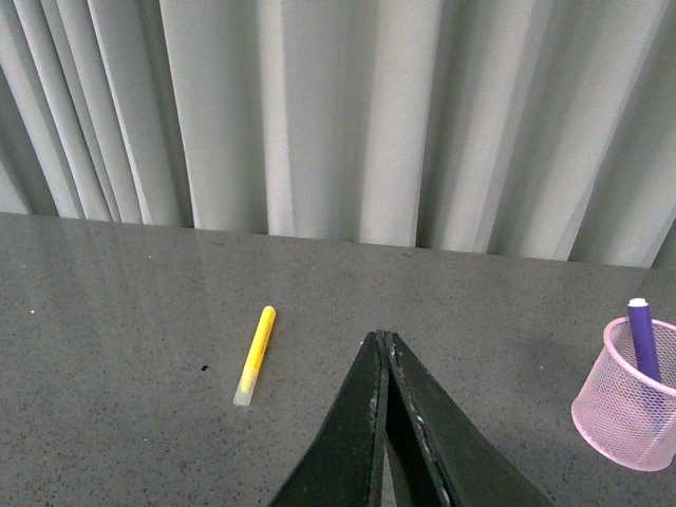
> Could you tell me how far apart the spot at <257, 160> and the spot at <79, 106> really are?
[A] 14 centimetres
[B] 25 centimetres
[B]
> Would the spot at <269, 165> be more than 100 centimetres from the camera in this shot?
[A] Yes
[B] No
[B]
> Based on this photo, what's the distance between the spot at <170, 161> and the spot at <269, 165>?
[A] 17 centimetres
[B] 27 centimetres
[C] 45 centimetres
[A]
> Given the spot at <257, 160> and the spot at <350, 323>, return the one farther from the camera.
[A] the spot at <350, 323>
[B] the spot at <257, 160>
[B]
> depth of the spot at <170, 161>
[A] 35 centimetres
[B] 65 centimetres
[B]
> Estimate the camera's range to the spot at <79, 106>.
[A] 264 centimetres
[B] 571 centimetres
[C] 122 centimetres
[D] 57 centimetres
[D]
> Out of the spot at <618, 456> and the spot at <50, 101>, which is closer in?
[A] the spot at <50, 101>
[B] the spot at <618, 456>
[B]
